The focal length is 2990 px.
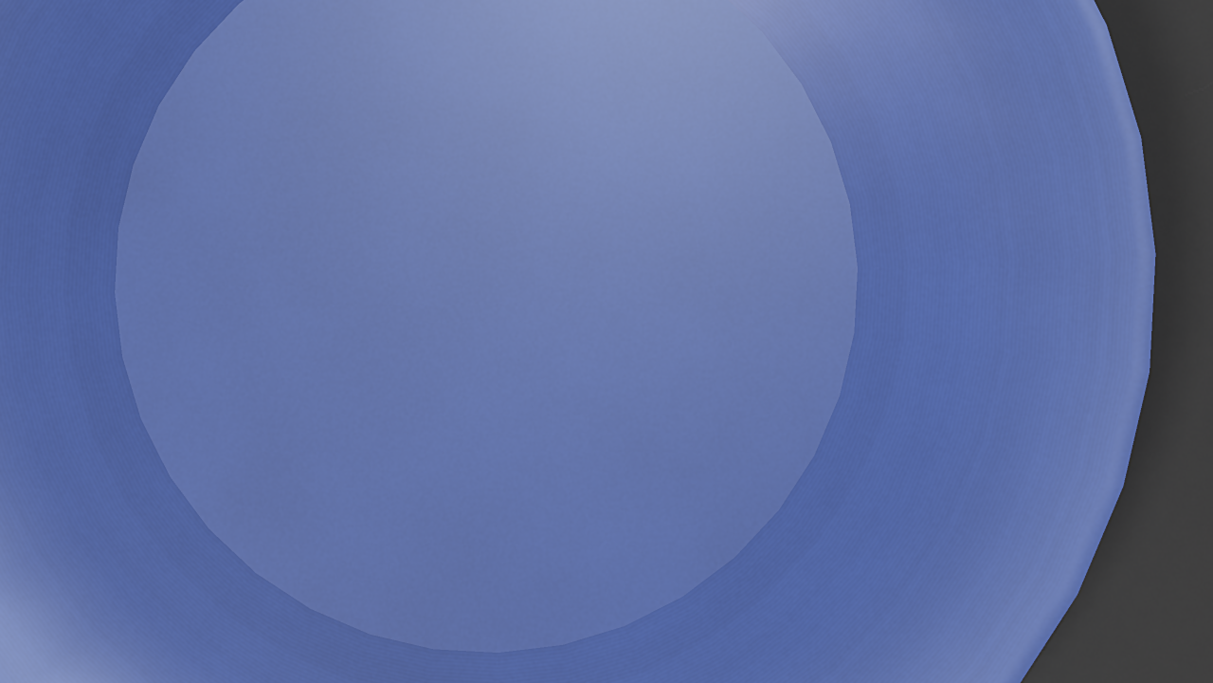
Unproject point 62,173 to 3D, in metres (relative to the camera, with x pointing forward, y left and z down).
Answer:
(0.465, 0.085, -0.026)

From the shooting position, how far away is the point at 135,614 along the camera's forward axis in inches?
18.16

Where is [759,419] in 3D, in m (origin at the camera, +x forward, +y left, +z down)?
(0.468, -0.024, 0.012)

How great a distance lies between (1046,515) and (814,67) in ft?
0.258

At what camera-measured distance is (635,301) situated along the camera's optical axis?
1.538 ft

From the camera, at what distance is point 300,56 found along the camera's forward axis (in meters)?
0.469

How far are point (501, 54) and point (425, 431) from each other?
60 millimetres

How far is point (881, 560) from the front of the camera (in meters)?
0.461

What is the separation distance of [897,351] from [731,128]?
4.4 centimetres

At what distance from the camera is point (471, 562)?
468 millimetres

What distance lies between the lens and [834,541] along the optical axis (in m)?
0.464

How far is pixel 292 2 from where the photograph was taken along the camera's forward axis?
1.540ft

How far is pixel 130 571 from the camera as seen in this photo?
46.3cm

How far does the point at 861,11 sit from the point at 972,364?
0.188 feet

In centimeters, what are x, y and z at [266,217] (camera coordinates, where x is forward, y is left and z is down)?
(46.9, 5.3, -1.9)

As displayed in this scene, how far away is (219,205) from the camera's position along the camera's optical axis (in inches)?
18.46

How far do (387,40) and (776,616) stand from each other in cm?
10.9

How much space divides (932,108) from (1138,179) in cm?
3.4
